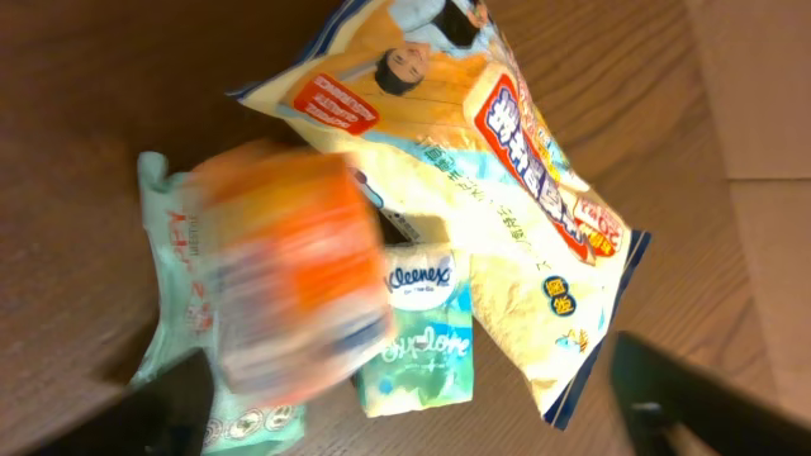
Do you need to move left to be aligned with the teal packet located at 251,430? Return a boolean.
true
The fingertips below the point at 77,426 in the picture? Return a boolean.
False.
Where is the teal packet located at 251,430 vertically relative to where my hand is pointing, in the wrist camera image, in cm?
Shift 6.5 cm down to line up.
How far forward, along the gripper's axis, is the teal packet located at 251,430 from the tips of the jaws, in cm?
3.8 cm ahead.
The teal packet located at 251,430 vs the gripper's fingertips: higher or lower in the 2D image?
The teal packet located at 251,430 is lower in the 2D image.
